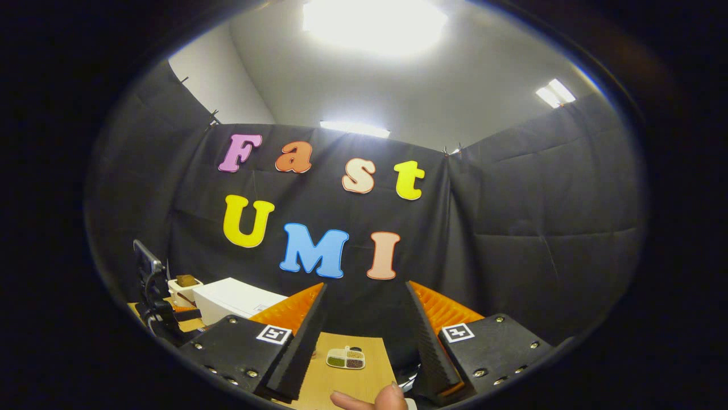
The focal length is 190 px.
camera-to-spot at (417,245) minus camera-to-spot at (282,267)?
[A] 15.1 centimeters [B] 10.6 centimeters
A
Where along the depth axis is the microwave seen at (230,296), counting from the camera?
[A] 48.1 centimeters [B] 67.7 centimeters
A
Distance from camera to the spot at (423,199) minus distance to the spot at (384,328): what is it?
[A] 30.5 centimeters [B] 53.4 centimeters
A
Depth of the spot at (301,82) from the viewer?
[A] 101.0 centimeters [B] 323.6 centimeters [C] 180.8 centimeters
C
